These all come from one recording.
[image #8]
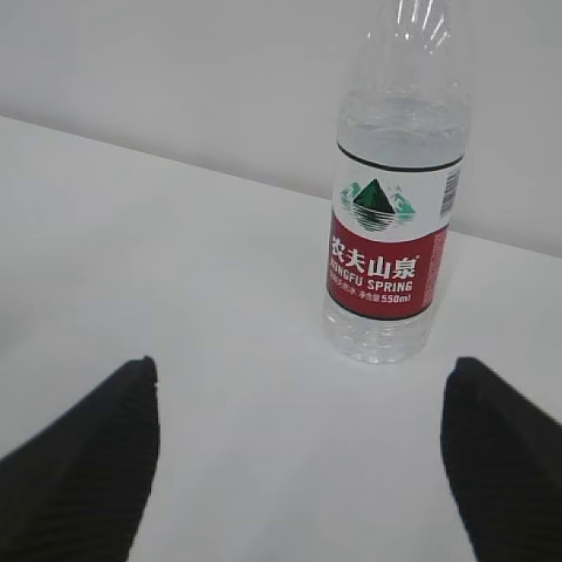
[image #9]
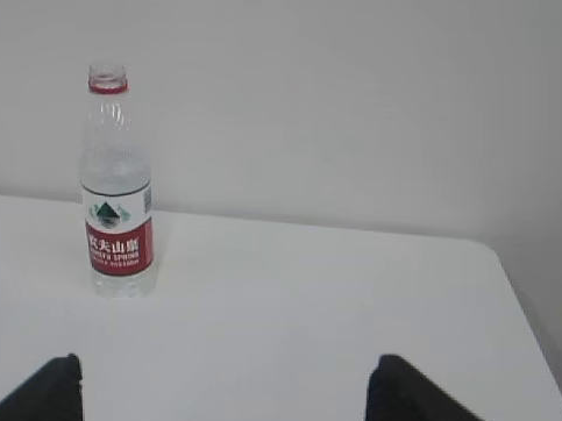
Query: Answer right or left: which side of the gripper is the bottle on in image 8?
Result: Right.
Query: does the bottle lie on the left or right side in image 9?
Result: Left.
